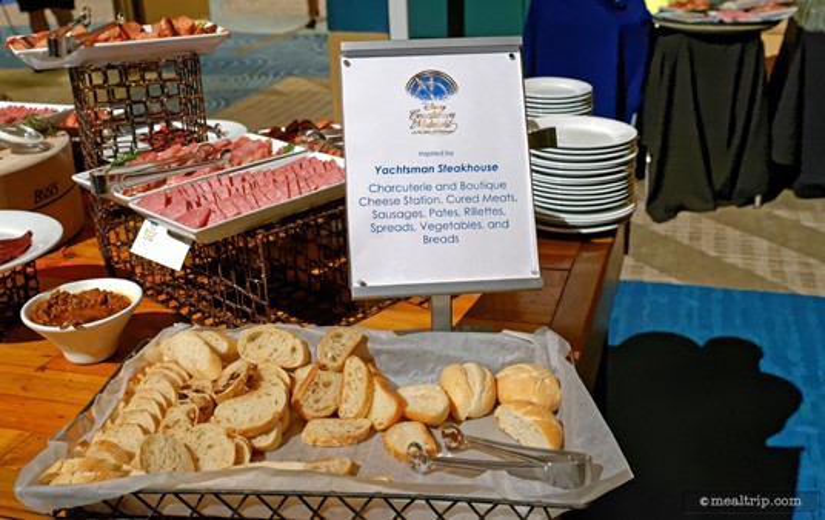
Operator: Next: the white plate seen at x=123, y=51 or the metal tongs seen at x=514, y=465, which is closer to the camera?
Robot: Pretty sure it's the metal tongs.
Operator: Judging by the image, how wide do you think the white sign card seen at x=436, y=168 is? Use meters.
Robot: Around 0.220 m, I'd say.
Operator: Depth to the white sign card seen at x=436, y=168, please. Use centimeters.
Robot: About 158.1 cm.
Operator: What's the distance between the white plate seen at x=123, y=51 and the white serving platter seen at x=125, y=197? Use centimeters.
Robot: Close to 25.5 cm.
